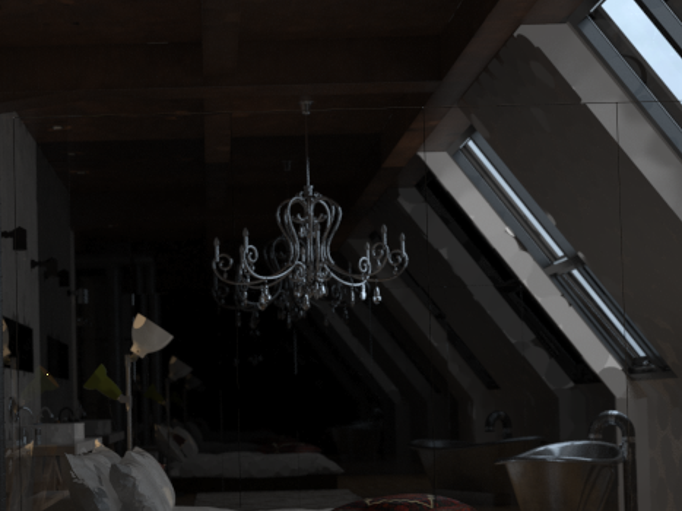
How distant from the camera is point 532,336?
4496 mm

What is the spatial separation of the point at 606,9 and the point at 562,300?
1014 mm

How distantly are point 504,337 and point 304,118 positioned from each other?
3.33ft

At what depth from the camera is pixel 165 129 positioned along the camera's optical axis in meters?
4.45

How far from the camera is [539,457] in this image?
14.6 ft

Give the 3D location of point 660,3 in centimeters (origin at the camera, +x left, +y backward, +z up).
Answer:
(-109, -467, 86)

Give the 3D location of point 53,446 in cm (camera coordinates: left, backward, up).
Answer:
(97, -429, -64)

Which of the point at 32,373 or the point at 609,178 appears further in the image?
the point at 609,178

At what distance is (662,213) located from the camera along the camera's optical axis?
4590 mm

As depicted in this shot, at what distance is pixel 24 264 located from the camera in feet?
14.3

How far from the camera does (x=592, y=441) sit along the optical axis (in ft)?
14.7

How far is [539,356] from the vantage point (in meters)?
4.49

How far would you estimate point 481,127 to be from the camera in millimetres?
4564

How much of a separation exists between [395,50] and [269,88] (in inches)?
17.7

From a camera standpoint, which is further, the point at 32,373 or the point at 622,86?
the point at 622,86

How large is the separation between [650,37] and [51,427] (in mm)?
2448

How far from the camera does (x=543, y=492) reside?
4.44 m

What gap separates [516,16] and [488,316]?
3.40ft

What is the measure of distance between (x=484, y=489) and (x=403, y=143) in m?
1.21

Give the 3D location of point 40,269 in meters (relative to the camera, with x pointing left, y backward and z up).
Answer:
(1.02, -4.35, -0.04)
